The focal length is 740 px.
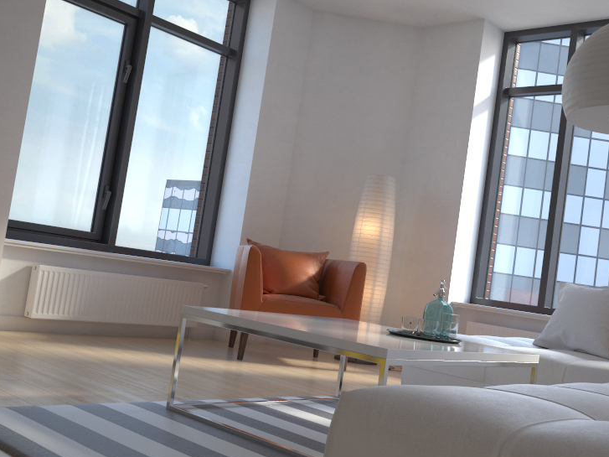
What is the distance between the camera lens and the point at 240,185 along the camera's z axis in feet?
20.7

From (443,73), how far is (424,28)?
0.52 meters

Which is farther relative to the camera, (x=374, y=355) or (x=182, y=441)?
(x=182, y=441)

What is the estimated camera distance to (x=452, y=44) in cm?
642

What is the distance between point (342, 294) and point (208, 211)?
168 centimetres

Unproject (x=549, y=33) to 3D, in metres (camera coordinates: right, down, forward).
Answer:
(2.06, -1.64, 6.19)

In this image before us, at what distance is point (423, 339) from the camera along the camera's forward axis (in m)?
3.06

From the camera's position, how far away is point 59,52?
548 cm

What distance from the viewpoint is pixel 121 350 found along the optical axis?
4782 millimetres

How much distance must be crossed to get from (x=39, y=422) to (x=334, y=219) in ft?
13.8

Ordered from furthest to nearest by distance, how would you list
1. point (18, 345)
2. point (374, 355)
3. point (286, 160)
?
point (286, 160) → point (18, 345) → point (374, 355)

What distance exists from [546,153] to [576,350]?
8.25 feet

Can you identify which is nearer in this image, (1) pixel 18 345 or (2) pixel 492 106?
(1) pixel 18 345

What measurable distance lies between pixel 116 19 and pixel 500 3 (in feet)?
9.90

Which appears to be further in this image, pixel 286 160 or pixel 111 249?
pixel 286 160

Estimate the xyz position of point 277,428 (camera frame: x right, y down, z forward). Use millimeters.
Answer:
(-108, 810, 3027)

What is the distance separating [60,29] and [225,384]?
3.02m

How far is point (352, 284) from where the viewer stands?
5322 millimetres

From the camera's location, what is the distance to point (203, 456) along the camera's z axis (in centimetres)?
243

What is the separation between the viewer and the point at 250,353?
5.63m

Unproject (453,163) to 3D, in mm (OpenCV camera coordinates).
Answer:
(1261, -545, 6234)

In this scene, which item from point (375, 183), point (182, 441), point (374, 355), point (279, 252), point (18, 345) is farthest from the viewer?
point (375, 183)

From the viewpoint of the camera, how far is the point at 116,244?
591 centimetres
